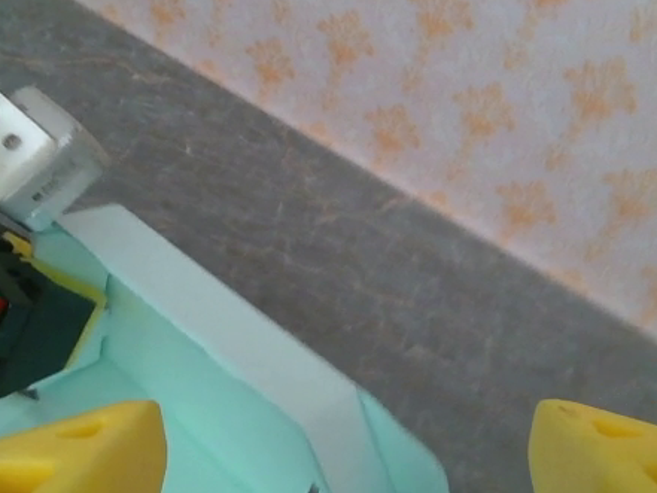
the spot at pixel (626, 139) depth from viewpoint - 0.44 metres
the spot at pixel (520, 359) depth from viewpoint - 0.45 metres
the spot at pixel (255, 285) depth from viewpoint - 0.44 metres
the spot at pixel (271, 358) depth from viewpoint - 0.22 metres
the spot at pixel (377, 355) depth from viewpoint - 0.42 metres
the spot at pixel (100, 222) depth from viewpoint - 0.26 metres
